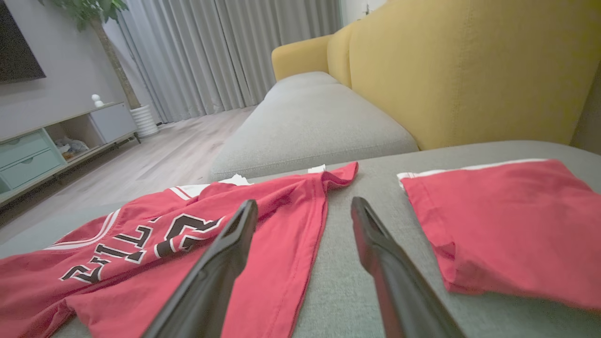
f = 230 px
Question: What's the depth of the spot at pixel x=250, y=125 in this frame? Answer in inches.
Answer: The spot at pixel x=250, y=125 sits about 33.1 inches away.

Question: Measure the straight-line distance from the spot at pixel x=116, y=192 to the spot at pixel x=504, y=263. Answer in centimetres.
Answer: It's about 191.4 centimetres.

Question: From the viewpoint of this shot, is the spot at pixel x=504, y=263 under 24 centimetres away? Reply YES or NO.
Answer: YES

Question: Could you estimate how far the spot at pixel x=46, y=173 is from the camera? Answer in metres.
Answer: 1.671 metres from the camera.

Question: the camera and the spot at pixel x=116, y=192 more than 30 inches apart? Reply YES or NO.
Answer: YES

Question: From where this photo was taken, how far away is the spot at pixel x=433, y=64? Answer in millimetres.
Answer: It's 485 millimetres away.

